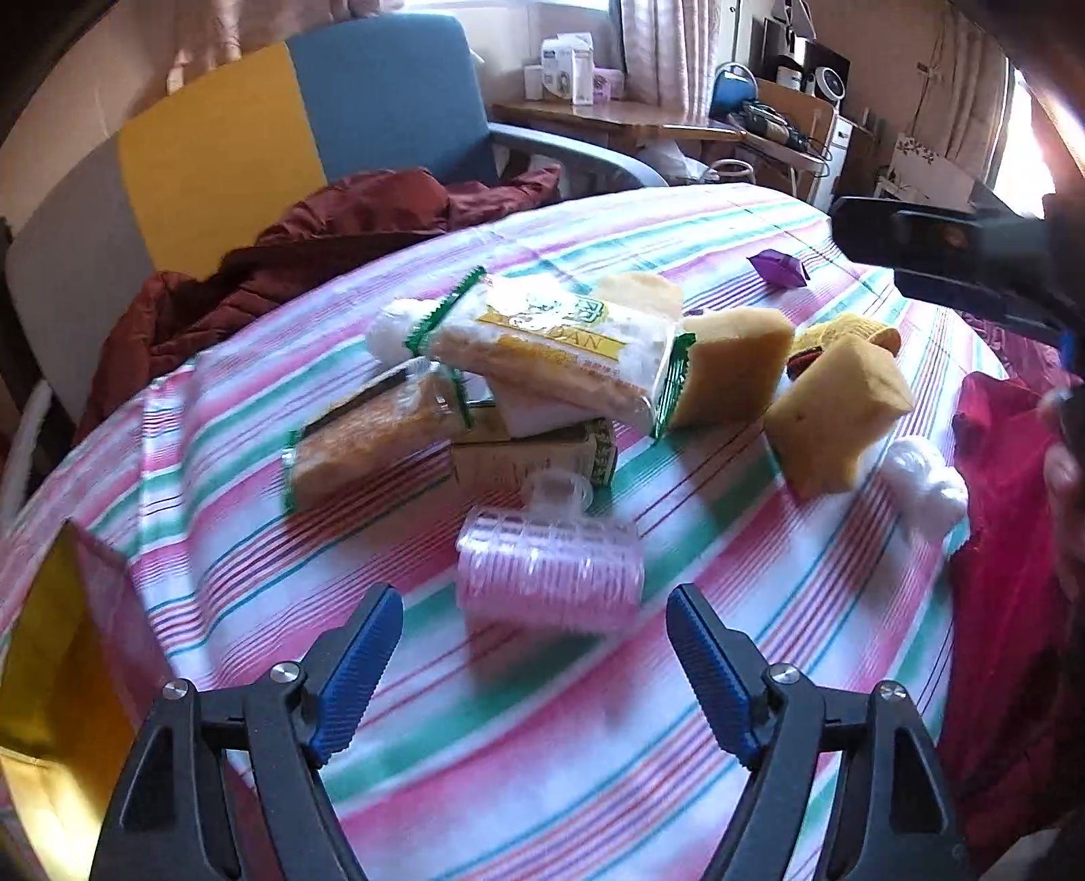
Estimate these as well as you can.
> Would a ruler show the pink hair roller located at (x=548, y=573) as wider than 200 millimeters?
No.
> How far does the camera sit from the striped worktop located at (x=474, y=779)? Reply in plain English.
Measured from the camera, the striped worktop located at (x=474, y=779) is 122 millimeters away.
